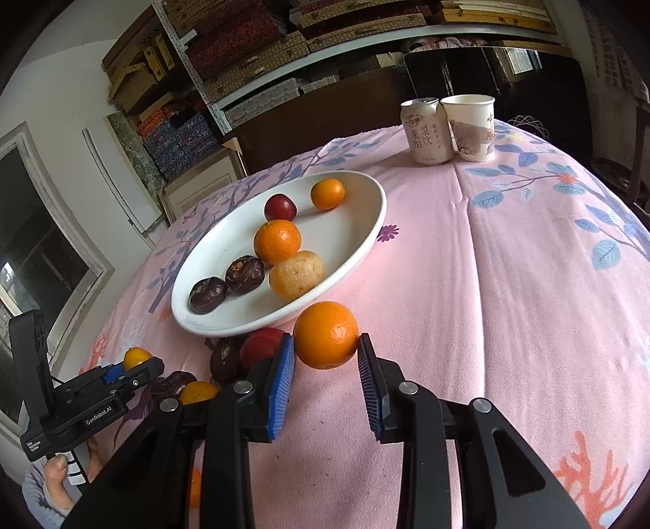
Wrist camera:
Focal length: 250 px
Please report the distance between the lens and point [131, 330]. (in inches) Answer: around 12.1 inches
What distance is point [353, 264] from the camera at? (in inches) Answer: around 6.6 inches
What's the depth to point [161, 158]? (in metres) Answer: around 1.208 metres
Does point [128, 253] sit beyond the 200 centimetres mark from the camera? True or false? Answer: false
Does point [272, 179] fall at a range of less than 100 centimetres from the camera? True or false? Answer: true
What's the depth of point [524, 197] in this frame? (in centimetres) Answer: around 18.0 centimetres
